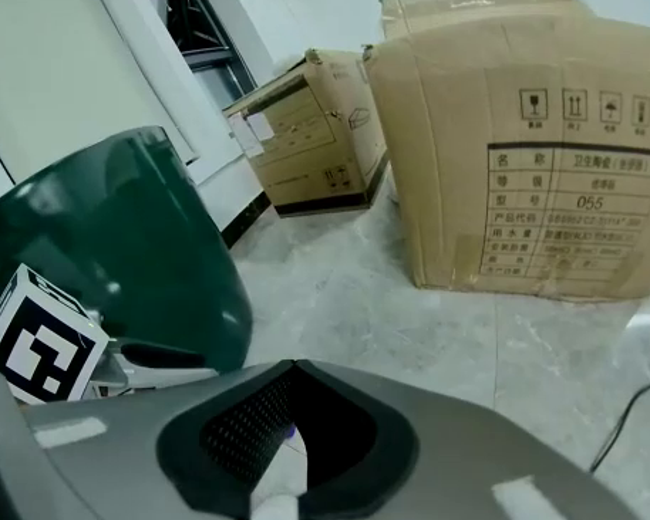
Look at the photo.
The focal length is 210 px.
The spot at x=414, y=284 and the spot at x=225, y=233: which of them is farther from the lens? Return JSON.

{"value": "spot at x=225, y=233"}

Find the distance between the spot at x=152, y=358 and the camera. Use centimeters. Return JSON.

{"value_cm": 17.0}

Say the depth of the spot at x=347, y=323. Use centimeters. Return JSON.

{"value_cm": 47.0}

Report the point-to-point distance between the spot at x=248, y=326 and the spot at x=225, y=233. Use centimeters. Return JSON.

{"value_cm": 61.6}

Let me know whether the spot at x=383, y=110 is farther from the camera than 50 centimeters. Return JSON.

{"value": false}

